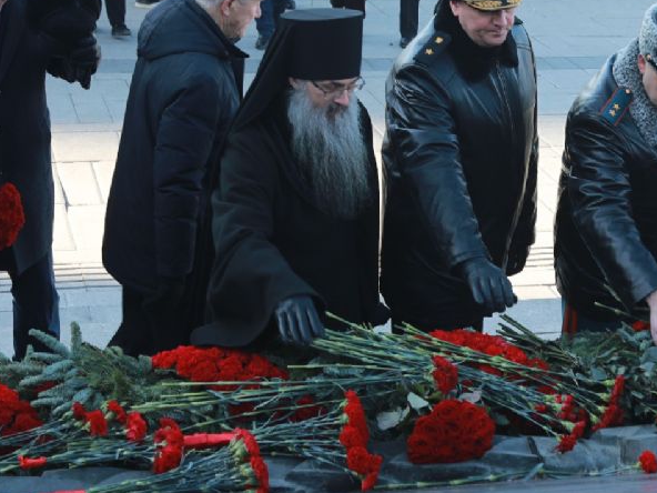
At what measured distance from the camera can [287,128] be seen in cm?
431

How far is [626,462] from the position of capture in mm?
3211

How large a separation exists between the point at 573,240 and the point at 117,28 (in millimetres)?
7258

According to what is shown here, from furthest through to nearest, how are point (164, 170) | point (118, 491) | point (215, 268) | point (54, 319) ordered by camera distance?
point (54, 319) > point (164, 170) > point (215, 268) > point (118, 491)

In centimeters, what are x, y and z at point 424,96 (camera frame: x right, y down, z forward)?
(29, -45, 452)

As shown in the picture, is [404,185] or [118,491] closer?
[118,491]

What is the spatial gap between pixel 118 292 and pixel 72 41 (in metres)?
1.78

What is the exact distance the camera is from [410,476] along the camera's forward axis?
10.5 feet

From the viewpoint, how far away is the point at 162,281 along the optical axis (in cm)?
515

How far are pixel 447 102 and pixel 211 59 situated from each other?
918 millimetres

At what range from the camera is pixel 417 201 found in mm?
4459

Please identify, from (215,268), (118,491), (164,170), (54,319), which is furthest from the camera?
(54,319)

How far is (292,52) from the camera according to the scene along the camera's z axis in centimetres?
421

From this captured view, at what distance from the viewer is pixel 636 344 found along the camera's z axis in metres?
3.78

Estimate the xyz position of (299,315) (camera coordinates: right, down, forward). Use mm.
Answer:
(-68, 167, 3714)

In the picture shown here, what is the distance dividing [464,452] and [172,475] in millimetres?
604

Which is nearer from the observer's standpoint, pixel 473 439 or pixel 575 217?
pixel 473 439

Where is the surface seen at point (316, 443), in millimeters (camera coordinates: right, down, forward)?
(-21, 418, 3277)

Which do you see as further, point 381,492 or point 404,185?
point 404,185

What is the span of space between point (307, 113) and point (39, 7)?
152cm

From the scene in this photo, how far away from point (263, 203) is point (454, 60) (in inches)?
31.2

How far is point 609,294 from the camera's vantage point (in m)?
4.68

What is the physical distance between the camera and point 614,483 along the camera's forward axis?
2977 mm
